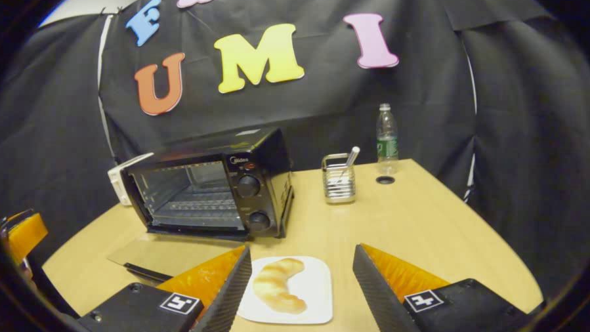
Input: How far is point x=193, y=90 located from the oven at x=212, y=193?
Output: About 566 millimetres.
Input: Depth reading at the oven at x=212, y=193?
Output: About 490 millimetres.
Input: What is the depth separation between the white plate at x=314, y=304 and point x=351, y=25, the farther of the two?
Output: About 430 millimetres.
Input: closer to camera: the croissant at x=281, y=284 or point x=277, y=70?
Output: The croissant at x=281, y=284.
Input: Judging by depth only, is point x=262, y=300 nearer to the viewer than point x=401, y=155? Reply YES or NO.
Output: YES.
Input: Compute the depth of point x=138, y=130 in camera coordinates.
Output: About 848 millimetres.
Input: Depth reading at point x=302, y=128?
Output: About 783 millimetres.
